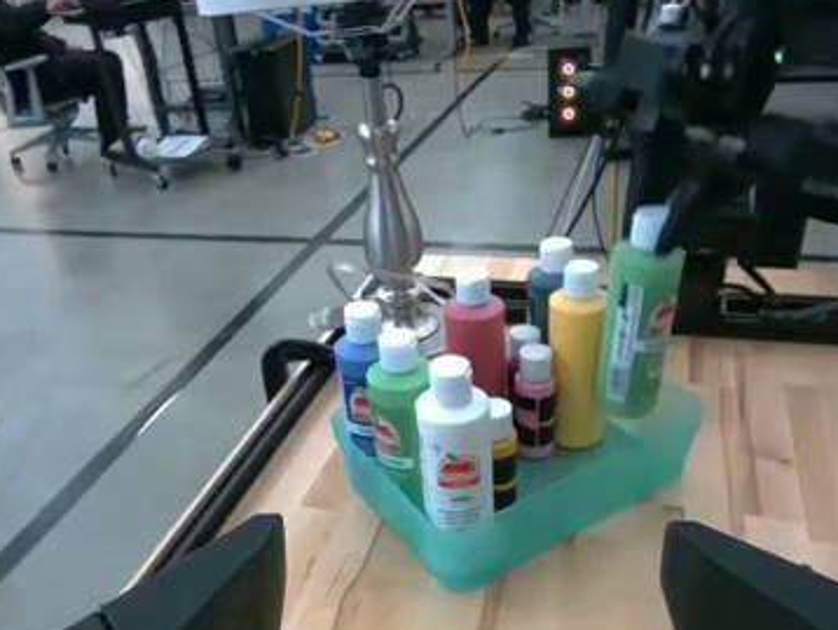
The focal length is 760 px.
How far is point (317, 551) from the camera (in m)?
0.523
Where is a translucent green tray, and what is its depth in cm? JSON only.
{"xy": [579, 483], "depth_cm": 49.1}
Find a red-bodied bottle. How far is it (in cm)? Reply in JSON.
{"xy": [476, 307], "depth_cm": 56.4}
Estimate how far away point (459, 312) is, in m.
0.558
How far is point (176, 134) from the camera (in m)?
3.608
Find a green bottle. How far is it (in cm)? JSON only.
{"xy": [642, 270], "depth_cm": 49.1}
